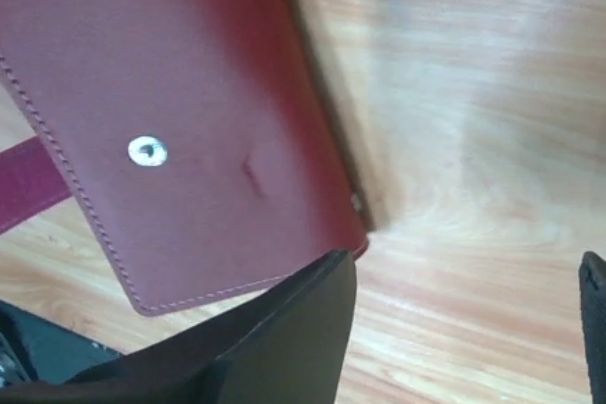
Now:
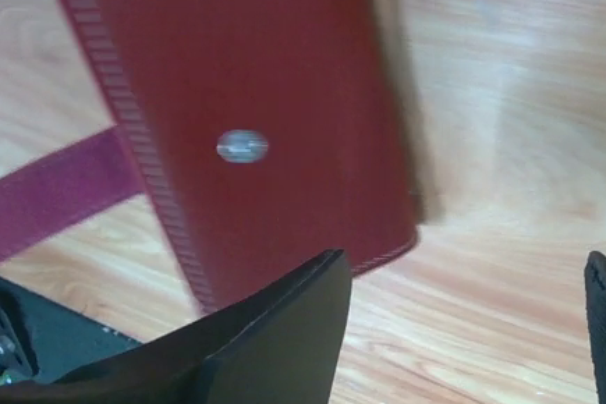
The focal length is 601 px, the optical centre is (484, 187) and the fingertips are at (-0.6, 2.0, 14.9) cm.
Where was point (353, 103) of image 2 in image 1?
[274, 114]
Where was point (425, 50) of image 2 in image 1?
[342, 53]
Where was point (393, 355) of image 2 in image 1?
[359, 363]
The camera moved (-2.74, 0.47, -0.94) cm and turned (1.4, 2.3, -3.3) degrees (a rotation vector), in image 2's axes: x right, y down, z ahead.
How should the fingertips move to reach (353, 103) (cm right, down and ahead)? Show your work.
Match in image 1: (274, 114)
Lens distortion: small
With the camera's turn undone = (274, 114) rotated by (-1.4, -2.3, 3.3) degrees = (251, 115)
Parallax in x = 251 − 353 = -102 px
Pixels from centre = 251 − 484 = -233 px
Depth = (focal length × move right − pixels from centre × move ahead) ÷ parallax = (601 × (-2.74) − (-233) × (-0.94)) ÷ (-102) = (-1646.74 − 219.02) ÷ (-102) = -1865.76 ÷ (-102) = 18.3 cm
Right of the camera = (x − centre x) × depth ÷ focal length = (353 − 484) × 18.3 ÷ 601 = -4.0 cm
Down from the camera = (y − centre y) × depth ÷ focal length = (103 − 187) × 18.3 ÷ 601 = -2.6 cm
Offset = (right, down, depth) − fingertips = (-4.0, -2.6, 18.3) − (-0.6, 2.0, 14.9) = (-3.4, -4.6, 3.4) cm
Between the fingers? no
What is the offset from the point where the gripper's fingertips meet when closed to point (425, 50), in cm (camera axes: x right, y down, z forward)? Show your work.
Match in image 1: (342, 53)
Lens distortion: small
With the camera's turn undone = (342, 53) rotated by (-1.4, -2.3, 3.3) degrees = (325, 58)
Parallax in x = 325 − 425 = -100 px
Pixels from centre = 325 − 484 = -159 px
Depth = (focal length × move right − pixels from centre × move ahead) ÷ parallax = (601 × (-2.74) − (-159) × (-0.94)) ÷ (-100) = (-1646.74 − 149.46) ÷ (-100) = -1796.2 ÷ (-100) = 18.0 cm
Right of the camera = (x − centre x) × depth ÷ focal length = (425 − 484) × 18.0 ÷ 601 = -1.8 cm
Down from the camera = (y − centre y) × depth ÷ focal length = (50 − 187) × 18.0 ÷ 601 = -4.1 cm
Offset = (right, down, depth) − fingertips = (-1.8, -4.1, 18.0) − (-0.6, 2.0, 14.9) = (-1.2, -6.1, 3.1) cm
Between the fingers? no
